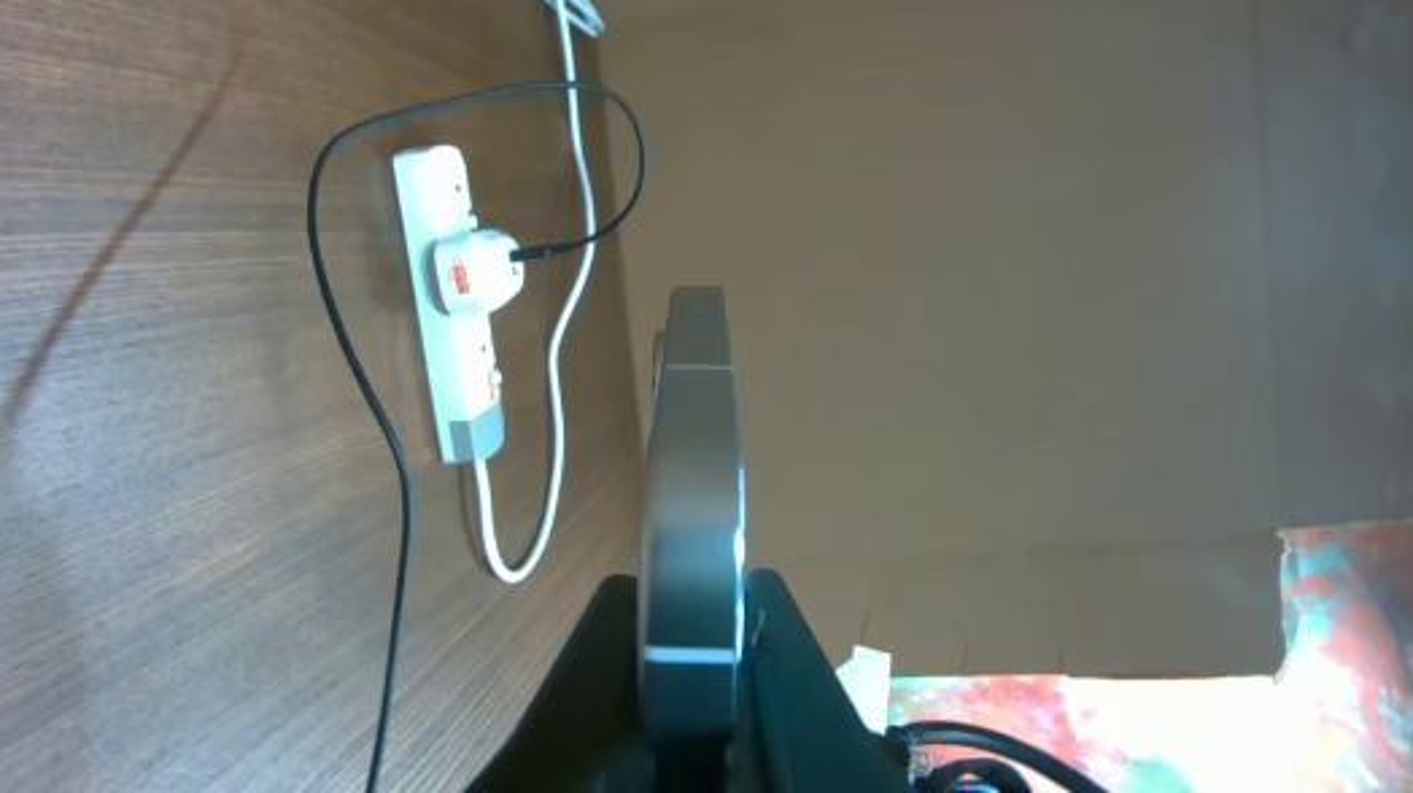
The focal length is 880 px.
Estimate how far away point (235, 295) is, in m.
0.397
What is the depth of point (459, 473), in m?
0.583
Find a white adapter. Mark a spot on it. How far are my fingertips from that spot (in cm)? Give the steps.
Where the fingertips would meet: at (680, 619), depth: about 9.5 cm
White adapter: at (467, 279), depth: about 52.2 cm
Ahead = object depth - fingertip depth = 52.2 - 9.5 = 42.7 cm
Right of the fingertips: about -13.1 cm
Down from the fingertips: about -5.2 cm
Straight-line distance = sqrt(ahead^2 + right^2 + down^2) = sqrt(42.7^2 + (-13.1)^2 + (-5.2)^2) = 45.0 cm
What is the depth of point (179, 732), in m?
0.348
